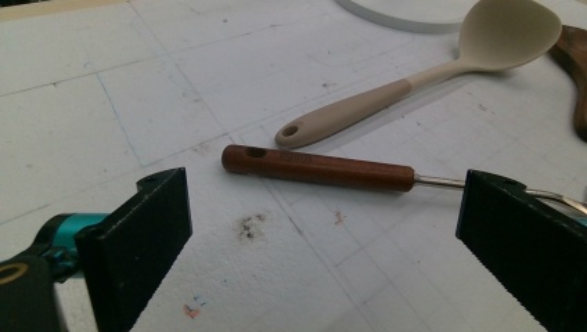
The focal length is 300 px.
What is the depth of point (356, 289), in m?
0.164
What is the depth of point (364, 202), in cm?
20.0
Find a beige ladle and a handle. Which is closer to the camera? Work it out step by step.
Beige ladle: at (510, 29), depth: about 30.2 cm
Handle: at (280, 163), depth: about 19.7 cm
Compare the depths: 19.7 < 30.2
Closer: handle
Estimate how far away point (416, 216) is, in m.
0.196
